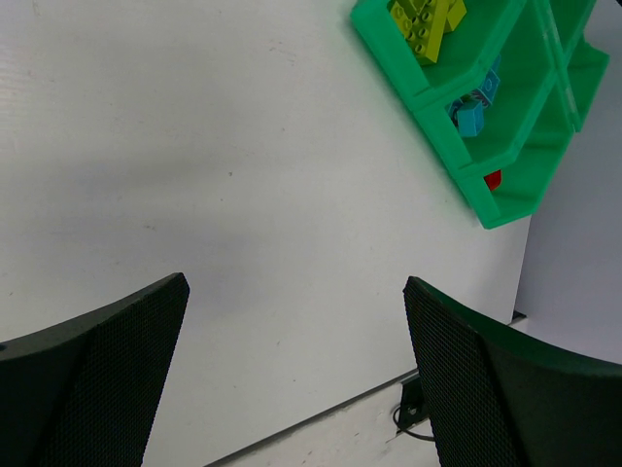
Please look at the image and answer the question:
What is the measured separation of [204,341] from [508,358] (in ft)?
0.987

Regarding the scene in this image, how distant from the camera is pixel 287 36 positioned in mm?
321

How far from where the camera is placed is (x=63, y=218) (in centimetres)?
25.1

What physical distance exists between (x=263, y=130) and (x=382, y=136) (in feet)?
0.489

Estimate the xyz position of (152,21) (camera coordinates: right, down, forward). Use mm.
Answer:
(-108, -147, 258)

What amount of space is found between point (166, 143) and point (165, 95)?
1.33 inches

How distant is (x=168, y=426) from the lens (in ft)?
1.091

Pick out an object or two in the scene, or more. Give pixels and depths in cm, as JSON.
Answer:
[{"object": "table", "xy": [243, 146], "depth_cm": 31.9}]

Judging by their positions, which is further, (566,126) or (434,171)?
(566,126)

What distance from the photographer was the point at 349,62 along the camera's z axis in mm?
367

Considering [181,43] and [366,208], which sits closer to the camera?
[181,43]

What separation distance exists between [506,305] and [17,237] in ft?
2.425

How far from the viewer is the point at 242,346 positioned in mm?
362

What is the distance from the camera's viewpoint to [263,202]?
1.123 ft

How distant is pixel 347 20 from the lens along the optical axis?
354mm

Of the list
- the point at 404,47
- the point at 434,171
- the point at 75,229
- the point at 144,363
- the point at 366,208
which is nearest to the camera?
the point at 144,363

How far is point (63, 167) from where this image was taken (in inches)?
9.65

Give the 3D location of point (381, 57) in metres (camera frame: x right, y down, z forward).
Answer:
(0.067, -0.166, 0.354)
